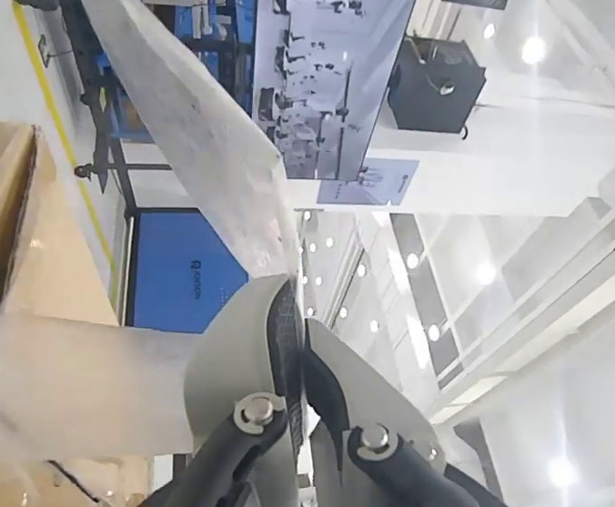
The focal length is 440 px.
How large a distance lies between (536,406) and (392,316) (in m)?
2.083

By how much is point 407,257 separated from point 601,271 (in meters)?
2.246

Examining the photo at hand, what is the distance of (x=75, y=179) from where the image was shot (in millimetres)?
2713

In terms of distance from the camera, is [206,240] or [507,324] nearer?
[206,240]

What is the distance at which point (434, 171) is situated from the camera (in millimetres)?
4103

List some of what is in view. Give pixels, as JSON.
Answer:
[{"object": "tape", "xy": [183, 105]}]

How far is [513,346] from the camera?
15.945 feet

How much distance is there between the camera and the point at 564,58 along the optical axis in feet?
14.354

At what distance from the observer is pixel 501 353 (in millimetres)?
4903

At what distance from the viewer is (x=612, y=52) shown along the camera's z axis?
4149mm

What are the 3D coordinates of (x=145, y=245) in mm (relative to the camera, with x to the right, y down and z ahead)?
(-1371, -65, 3784)

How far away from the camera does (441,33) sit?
14.923ft

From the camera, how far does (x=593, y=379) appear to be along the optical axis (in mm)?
4536

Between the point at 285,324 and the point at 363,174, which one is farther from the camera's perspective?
the point at 363,174

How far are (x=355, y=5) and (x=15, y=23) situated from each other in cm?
158.1

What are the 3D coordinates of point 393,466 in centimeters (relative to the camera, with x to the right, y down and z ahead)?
(1.6, 4.0, 7.7)

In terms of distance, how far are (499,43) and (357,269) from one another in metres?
3.174

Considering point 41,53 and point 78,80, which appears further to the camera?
point 78,80
